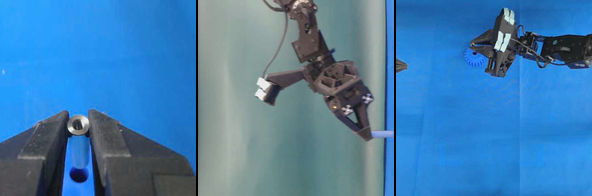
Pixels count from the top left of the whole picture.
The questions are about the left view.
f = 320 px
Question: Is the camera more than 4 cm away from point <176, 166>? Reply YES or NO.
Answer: YES

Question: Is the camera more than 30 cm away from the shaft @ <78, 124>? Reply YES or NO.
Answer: NO

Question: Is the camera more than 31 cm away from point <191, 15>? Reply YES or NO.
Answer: YES

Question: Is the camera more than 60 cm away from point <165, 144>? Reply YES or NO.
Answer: NO

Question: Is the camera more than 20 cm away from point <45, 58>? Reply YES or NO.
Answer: YES

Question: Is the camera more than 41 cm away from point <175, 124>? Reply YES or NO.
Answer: NO

